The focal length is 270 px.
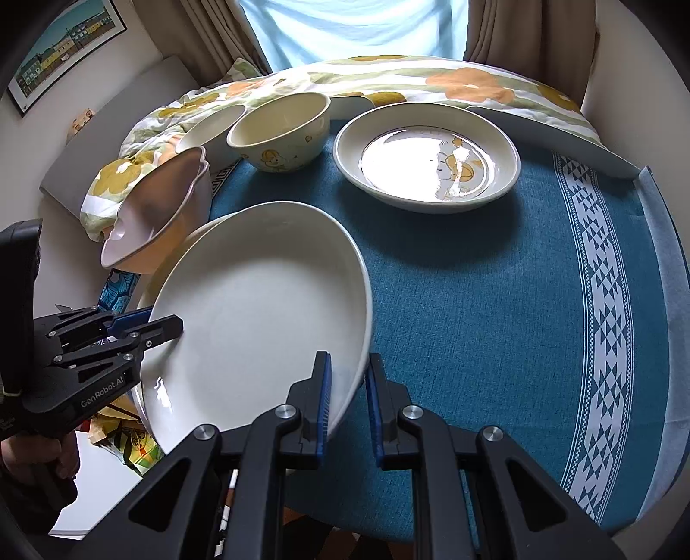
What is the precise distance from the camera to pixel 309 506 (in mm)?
132

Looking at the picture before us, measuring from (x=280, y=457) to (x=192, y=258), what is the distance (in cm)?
15.7

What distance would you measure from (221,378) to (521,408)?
19.3cm

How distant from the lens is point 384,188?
8.55 inches

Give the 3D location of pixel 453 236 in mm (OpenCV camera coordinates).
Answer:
(84, -44, 193)

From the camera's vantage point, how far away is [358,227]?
213 millimetres

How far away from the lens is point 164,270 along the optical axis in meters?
0.192

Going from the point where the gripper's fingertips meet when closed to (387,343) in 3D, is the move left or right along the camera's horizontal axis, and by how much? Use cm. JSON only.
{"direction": "right", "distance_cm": 2.6}

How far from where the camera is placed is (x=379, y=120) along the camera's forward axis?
24.3 cm

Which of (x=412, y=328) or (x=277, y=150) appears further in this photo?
(x=277, y=150)

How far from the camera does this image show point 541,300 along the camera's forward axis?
15.8 centimetres

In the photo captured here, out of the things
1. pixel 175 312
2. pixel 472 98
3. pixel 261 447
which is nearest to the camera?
pixel 261 447

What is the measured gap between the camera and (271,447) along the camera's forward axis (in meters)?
0.061

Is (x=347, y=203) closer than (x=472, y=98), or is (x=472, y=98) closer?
(x=347, y=203)

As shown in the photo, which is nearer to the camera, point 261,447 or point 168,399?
point 261,447

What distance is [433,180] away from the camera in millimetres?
214

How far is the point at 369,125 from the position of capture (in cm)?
24.2

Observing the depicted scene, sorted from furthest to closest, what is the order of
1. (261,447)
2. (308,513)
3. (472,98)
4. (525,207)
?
1. (472,98)
2. (525,207)
3. (308,513)
4. (261,447)

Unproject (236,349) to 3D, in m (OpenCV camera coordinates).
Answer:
(-0.068, 0.035, 0.152)

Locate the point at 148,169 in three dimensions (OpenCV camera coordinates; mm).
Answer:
(-710, -445, 673)

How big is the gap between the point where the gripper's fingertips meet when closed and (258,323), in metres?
0.064

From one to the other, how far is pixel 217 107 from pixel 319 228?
1.067m

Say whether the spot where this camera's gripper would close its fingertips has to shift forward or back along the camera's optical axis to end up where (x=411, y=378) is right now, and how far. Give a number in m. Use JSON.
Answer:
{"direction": "forward", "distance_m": 0.029}

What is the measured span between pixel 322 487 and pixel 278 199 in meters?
0.250

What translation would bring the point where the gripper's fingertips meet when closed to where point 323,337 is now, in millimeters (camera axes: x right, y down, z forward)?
(-13, -13, 8)

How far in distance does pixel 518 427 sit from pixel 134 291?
0.386 metres
